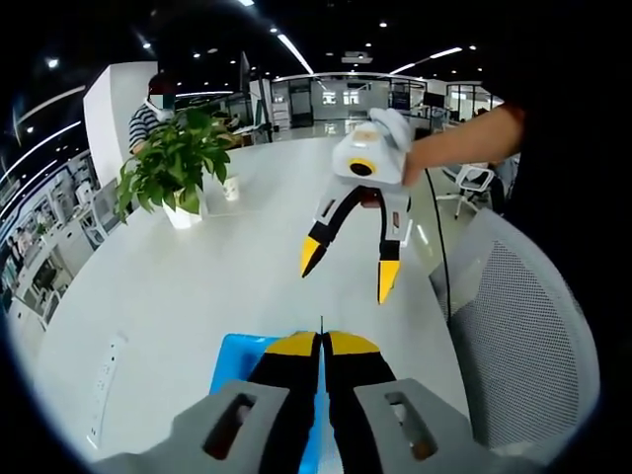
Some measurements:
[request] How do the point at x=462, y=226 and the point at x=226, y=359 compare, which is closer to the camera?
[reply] the point at x=226, y=359
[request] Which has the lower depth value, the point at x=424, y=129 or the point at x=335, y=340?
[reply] the point at x=335, y=340
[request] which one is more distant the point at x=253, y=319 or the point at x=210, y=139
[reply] the point at x=210, y=139
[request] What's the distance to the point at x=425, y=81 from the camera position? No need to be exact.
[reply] 4163 mm
